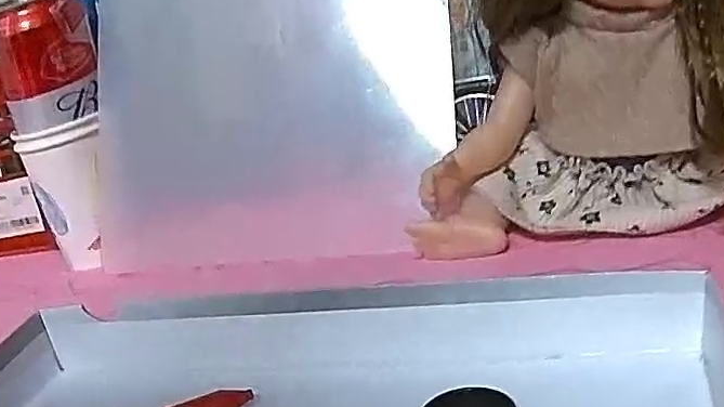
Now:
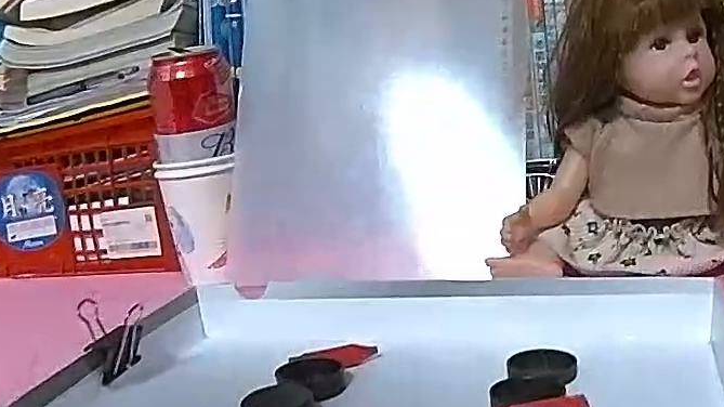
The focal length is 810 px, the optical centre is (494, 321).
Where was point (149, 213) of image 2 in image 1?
[25, 185]
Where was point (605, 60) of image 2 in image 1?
out of view
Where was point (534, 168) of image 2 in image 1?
[467, 90]
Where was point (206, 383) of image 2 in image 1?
out of view
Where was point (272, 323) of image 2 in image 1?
[132, 351]
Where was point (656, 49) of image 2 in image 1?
out of view
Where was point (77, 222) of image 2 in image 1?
out of view
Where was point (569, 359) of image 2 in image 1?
out of view
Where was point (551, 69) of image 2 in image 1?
out of view
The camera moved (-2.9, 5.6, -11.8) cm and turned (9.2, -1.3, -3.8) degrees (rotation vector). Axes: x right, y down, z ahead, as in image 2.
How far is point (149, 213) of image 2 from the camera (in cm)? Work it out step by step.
In image 1: (25, 185)
Lens distortion: too large to triangulate
Estimated depth ≈ 65.3 cm
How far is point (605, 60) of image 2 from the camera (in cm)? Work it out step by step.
In image 1: out of view, so can't triangulate
Estimated depth ≈ 50.9 cm
